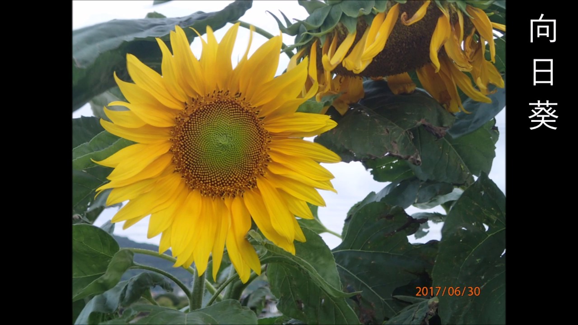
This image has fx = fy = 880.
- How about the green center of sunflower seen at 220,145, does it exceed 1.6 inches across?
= yes
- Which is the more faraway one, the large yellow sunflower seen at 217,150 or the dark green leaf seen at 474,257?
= dark green leaf
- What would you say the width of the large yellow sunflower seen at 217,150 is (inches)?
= 9.1
